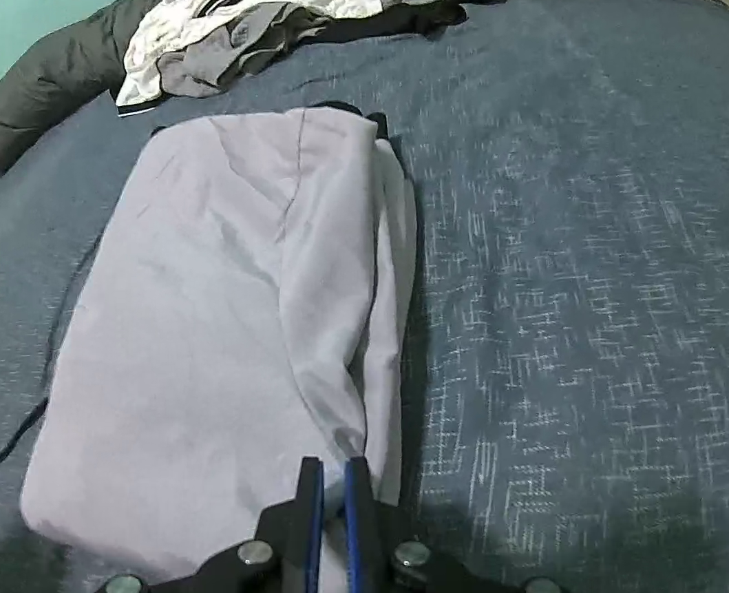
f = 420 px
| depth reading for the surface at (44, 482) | 18.5 cm |
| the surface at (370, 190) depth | 23.4 cm |
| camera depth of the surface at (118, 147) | 52.7 cm |
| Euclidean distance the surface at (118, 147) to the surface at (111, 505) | 54.3 cm |
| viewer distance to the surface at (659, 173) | 23.6 cm |
